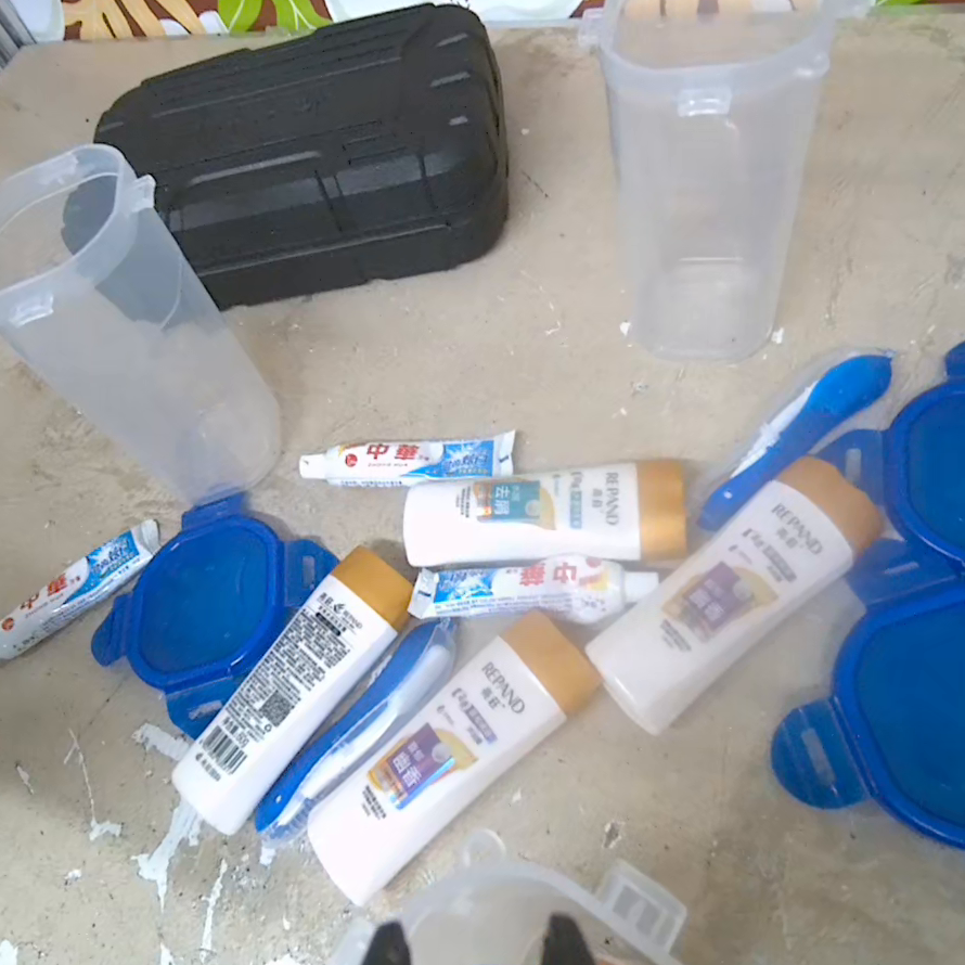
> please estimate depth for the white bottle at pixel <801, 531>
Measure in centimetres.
Its depth is about 28 centimetres.
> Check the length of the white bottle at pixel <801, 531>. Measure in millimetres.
Approximately 120 millimetres.
